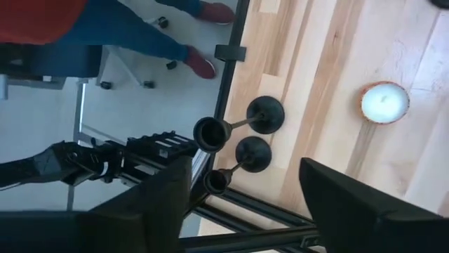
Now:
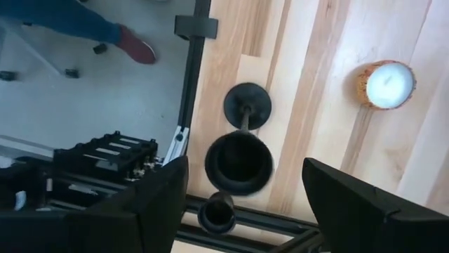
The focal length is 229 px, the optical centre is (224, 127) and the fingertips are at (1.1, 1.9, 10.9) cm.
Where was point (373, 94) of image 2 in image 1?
[369, 110]
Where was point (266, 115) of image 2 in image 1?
[279, 122]
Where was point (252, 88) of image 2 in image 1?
[269, 100]
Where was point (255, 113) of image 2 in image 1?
[267, 119]
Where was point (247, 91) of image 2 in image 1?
[265, 102]
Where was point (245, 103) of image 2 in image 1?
[261, 111]
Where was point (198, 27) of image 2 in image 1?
[231, 52]
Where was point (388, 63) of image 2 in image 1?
[382, 83]
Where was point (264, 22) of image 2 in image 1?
[282, 49]
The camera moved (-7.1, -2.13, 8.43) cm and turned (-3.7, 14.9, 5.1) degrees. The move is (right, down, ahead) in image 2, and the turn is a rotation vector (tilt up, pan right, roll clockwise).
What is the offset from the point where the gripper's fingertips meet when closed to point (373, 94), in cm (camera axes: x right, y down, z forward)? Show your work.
In image 1: (369, 110)
Lens distortion: small
With the camera's turn undone = (369, 110) rotated by (3.7, -14.9, -5.1) degrees = (294, 89)
Disparity in x = 294 - 373 = -79 px
Pixels from centre = 294 - 224 = 70 px
Depth = (focal length * move right - pixels from centre * move ahead) / disparity = (229 * (-7.1) - 70 * 8.43) / (-79) = (-1625.9 - 590.1) / (-79) = -2216 / (-79) = 28.1 cm
Right of the camera ~ 18.6 cm
Down from the camera ~ -4.1 cm
Offset = (right, down, depth) - fingertips = (18.6, -4.1, 28.1) - (1.1, 1.9, 10.9) = (17.5, -6.0, 17.2) cm
Between the fingers? no
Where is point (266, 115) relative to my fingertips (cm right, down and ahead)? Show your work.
In image 1: (279, 122)
Lens distortion: small
With the camera's turn undone = (279, 122) rotated by (3.7, -14.9, -5.1) degrees = (217, 105)
Disparity in x = 217 - 266 = -49 px
Pixels from centre = 217 - 224 = -7 px
Depth = (focal length * move right - pixels from centre * move ahead) / disparity = (229 * (-7.1) - (-7) * 8.43) / (-49) = (-1625.9 - (-59.01)) / (-49) = -1566.89 / (-49) = 32.0 cm
Right of the camera = (x - centre x) * depth / focal length = (266 - 224) * 32.0 / 229 = 5.9 cm
Down from the camera = (y - centre y) * depth / focal length = (115 - 127) * 32.0 / 229 = -1.7 cm
Offset = (right, down, depth) - fingertips = (5.9, -1.7, 32.0) - (1.1, 1.9, 10.9) = (4.8, -3.6, 21.1) cm
Between the fingers? no
